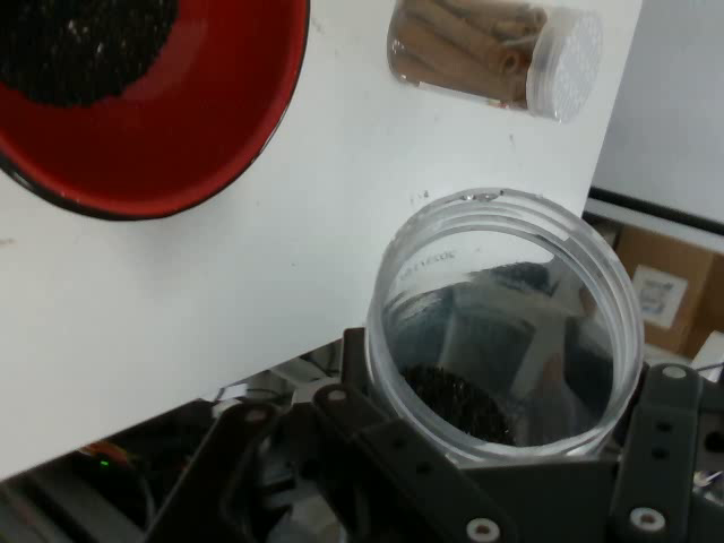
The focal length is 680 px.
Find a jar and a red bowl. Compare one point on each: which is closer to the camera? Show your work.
Jar: at (528, 57), depth ≈ 39.2 cm
Red bowl: at (144, 153), depth ≈ 28.8 cm
Depths: 28.8 < 39.2
Closer: red bowl
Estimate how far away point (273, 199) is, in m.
0.409
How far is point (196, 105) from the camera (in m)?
0.306
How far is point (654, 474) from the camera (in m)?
0.107
